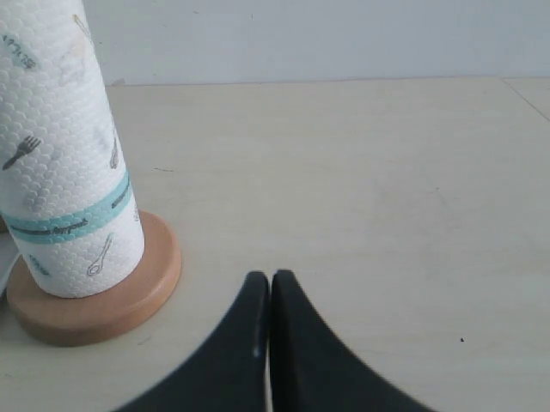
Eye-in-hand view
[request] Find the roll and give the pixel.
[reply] x=60, y=146
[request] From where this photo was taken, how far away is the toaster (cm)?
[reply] Not in frame
